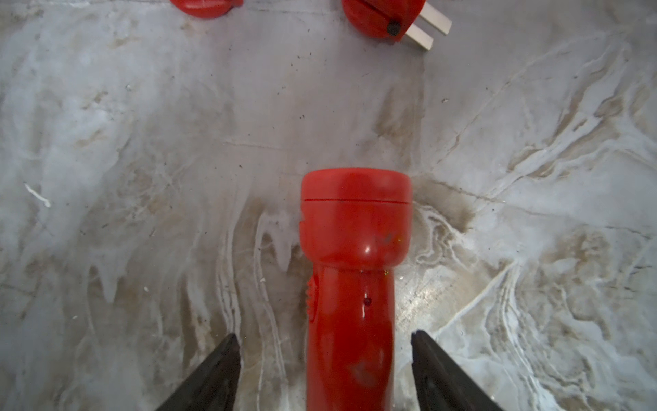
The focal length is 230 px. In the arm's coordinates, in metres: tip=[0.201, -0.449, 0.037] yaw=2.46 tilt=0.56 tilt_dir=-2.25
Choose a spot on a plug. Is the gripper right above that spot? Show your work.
Plug: pixel (384, 19)
Spot straight below the gripper: (325, 344)
Error right in the image ≈ 0.029 m
Error up in the image ≈ 0.138 m
Image right, in the arm's axes = (cos(yaw), sin(yaw)) = (cos(2.46), sin(2.46)) = (-0.777, 0.630)
Image up, in the arm's axes = (-sin(yaw), cos(yaw)) = (-0.630, -0.777)
Move = error right × image right + error up × image up = 0.029 × (-0.777, 0.630) + 0.138 × (-0.630, -0.777) = (-0.109, -0.089) m
Goal = tip + move = (0.201, -0.449) + (-0.109, -0.089) = (0.092, -0.538) m
Distance to move = √((-0.109)² + (-0.089)²) = 0.141 m
Lined up (within 0.02 m)? 0.141 ≥ 0.02, so no
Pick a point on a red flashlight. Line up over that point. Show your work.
Red flashlight: pixel (357, 203)
Spot straight below the gripper: (325, 344)
Error right in the image ≈ 0.011 m
Error up in the image ≈ 0.051 m
Image right, in the arm's axes = (cos(yaw), sin(yaw)) = (cos(2.46), sin(2.46)) = (-0.777, 0.630)
Image up, in the arm's axes = (-sin(yaw), cos(yaw)) = (-0.630, -0.777)
Move = error right × image right + error up × image up = 0.011 × (-0.777, 0.630) + 0.051 × (-0.630, -0.777) = (-0.041, -0.033) m
Goal = tip + move = (0.201, -0.449) + (-0.041, -0.033) = (0.160, -0.482) m
Distance to move = √((-0.041)² + (-0.033)²) = 0.053 m
Lined up before the move (within 0.02 m)? 0.053 ≥ 0.02, so no
